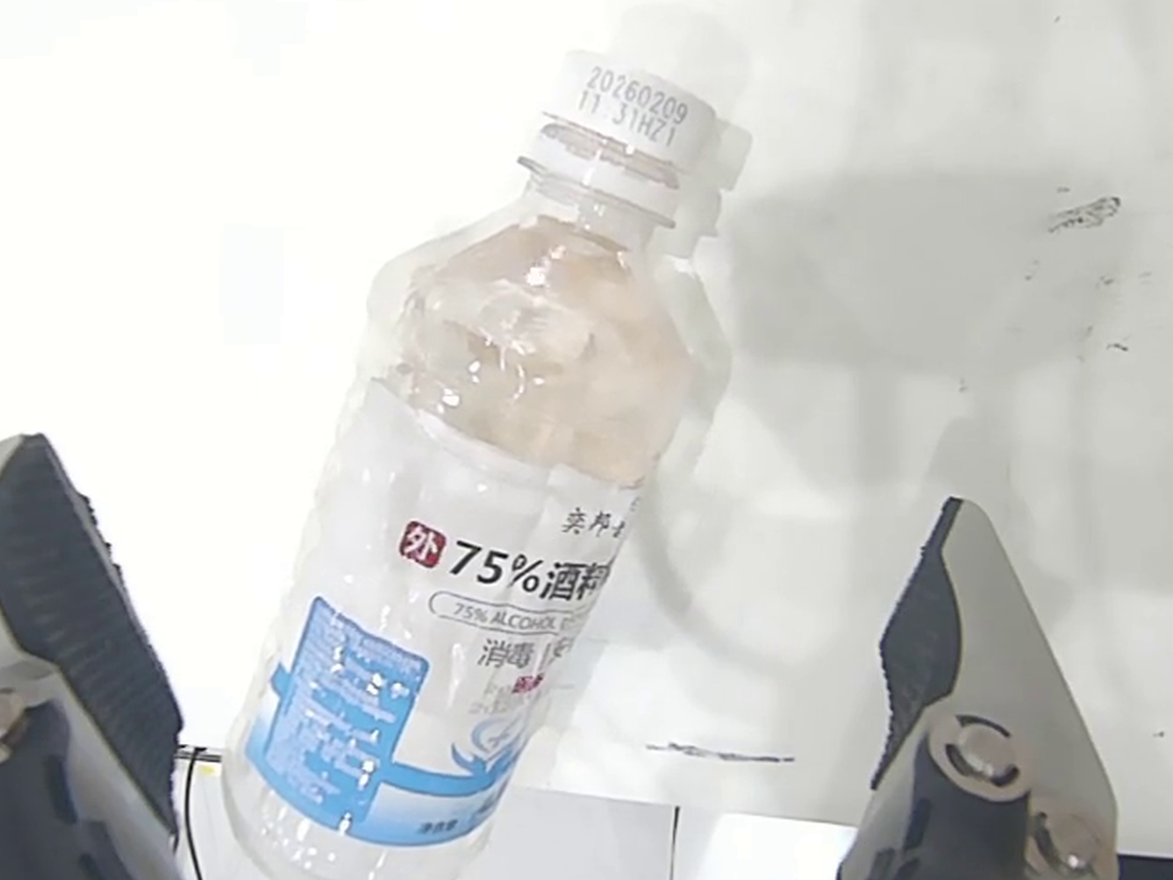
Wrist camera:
Photographed from the same distance, which would take up more pixels in the image, the white cap at (620, 134) or the bottle at (525, 377)?
Answer:
the bottle
Suppose the white cap at (620, 134) and the bottle at (525, 377) traded containers that were each made to measure. Which would end up not fitting, the bottle at (525, 377) or the white cap at (620, 134)?
Answer:
the bottle
In image coordinates where y increases downward, which object has the smaller y value: the bottle at (525, 377) or the printed label at (454, 573)?
Answer:
the bottle
